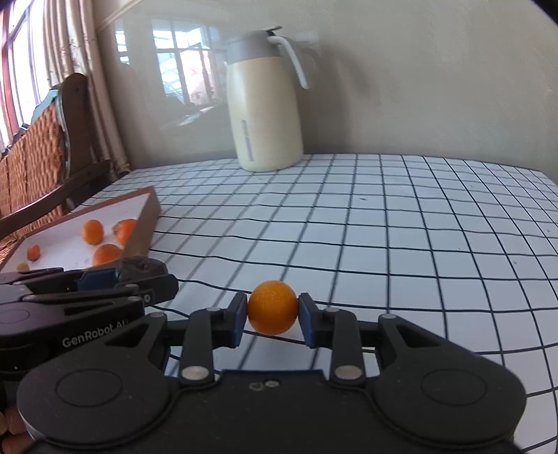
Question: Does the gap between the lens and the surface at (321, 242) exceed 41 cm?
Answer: no

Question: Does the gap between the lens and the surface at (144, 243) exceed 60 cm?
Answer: no

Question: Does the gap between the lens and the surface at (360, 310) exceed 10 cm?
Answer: yes

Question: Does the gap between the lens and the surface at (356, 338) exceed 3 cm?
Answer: yes

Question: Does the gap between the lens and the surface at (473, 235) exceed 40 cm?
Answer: no

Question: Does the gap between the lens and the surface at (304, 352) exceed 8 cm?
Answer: yes

